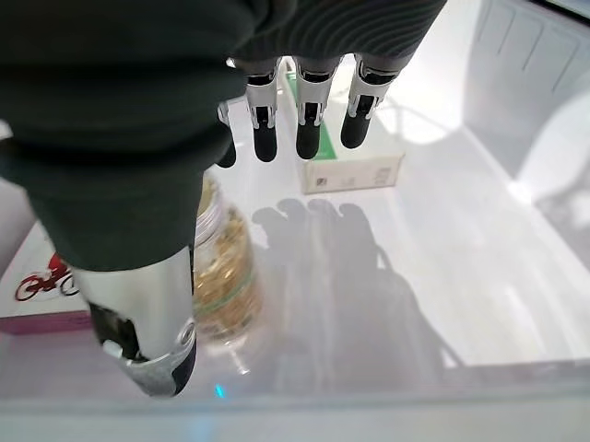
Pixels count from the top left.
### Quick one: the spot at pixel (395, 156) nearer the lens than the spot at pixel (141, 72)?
no

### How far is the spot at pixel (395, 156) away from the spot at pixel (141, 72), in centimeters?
21.2

